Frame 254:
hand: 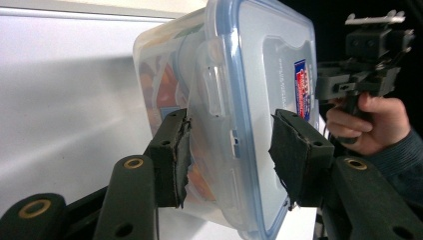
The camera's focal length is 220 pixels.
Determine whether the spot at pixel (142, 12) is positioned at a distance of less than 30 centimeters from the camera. Yes
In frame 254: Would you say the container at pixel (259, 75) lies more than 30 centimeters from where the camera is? No
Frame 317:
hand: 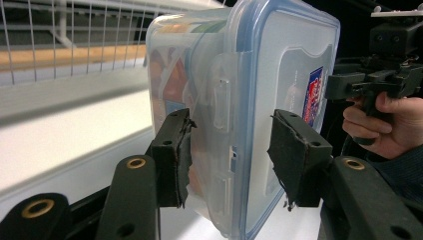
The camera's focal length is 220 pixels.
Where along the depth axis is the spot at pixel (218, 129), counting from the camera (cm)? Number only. 10.3
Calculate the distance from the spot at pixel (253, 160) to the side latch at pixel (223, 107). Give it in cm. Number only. 3.6
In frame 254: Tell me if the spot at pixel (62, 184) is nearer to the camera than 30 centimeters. Yes
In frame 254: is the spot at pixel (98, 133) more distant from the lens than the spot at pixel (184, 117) Yes
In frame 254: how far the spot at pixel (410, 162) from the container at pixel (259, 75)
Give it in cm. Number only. 31.5
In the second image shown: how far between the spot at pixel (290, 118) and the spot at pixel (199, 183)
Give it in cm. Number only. 7.0
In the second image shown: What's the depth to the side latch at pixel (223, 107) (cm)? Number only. 9.6
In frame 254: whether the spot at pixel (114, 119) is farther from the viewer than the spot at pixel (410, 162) No
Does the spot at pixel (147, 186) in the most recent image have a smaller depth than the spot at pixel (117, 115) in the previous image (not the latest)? Yes
